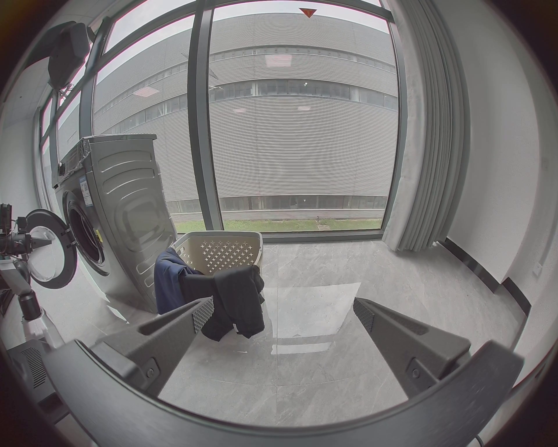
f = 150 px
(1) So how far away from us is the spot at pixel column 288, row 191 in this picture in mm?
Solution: 1113 mm
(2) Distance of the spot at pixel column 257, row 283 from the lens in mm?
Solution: 439 mm
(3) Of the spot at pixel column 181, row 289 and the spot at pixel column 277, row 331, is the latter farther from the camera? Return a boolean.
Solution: true
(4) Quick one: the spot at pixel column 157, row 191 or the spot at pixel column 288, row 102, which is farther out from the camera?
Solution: the spot at pixel column 288, row 102
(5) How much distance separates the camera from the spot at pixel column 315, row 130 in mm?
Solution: 920 mm
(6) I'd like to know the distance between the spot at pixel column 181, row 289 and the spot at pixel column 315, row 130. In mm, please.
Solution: 1142 mm
